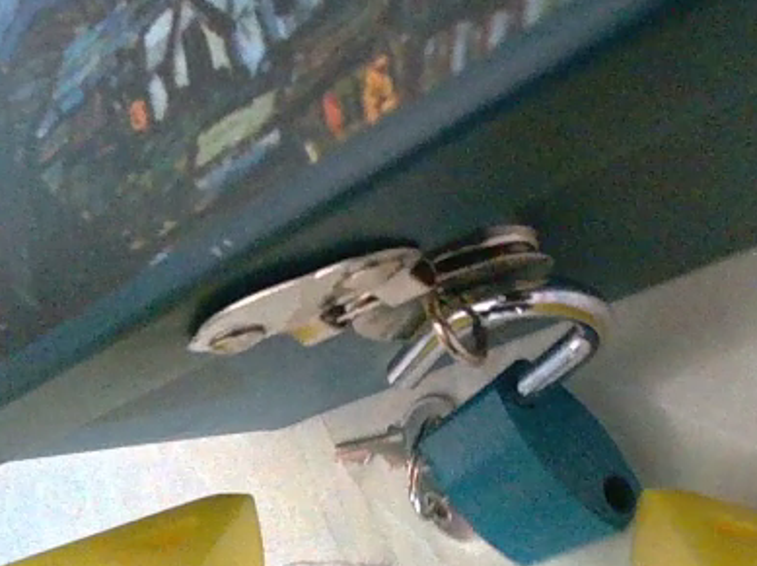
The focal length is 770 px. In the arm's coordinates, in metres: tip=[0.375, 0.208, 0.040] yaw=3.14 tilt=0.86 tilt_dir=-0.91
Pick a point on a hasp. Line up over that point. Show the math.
Hasp: pixel (308, 306)
Spot straight below the gripper: (459, 528)
Offset right in the image ≈ 0.014 m, ignoring height (the point only appears left of the landing spot because of the viewpoint)
Offset up in the image ≈ 0.023 m
Image right, in the arm's axes = (cos(yaw), sin(yaw)) = (cos(3.14), sin(3.14)) = (-1.000, 0.002)
Image up, in the arm's axes = (-sin(yaw), cos(yaw)) = (-0.002, -1.000)
Move = offset right × image right + offset up × image up = 0.014 × (-1.000, 0.002) + 0.023 × (-0.002, -1.000) = (-0.014, -0.023) m
Goal = tip + move = (0.375, 0.208) + (-0.014, -0.023) = (0.361, 0.185) m
Length of the move = √((-0.014)² + (-0.023)²) = 0.027 m
Lined up already (within 0.02 m)? 0.027 ≥ 0.02, so no
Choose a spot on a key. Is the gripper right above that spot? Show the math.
Key: pixel (372, 448)
Spot straight below the gripper: (459, 528)
Offset right in the image ≈ -0.035 m
Offset up in the image ≈ 0.006 m
Image right, in the arm's axes = (cos(yaw), sin(yaw)) = (cos(3.14), sin(3.14)) = (-1.000, 0.002)
Image up, in the arm's axes = (-sin(yaw), cos(yaw)) = (-0.002, -1.000)
Move = offset right × image right + offset up × image up = -0.035 × (-1.000, 0.002) + 0.006 × (-0.002, -1.000) = (0.035, -0.006) m
Goal = tip + move = (0.375, 0.208) + (0.035, -0.006) = (0.410, 0.202) m
Length of the move = √(0.035² + (-0.006)²) = 0.036 m
Lined up (within 0.02 m)? 0.036 ≥ 0.02, so no
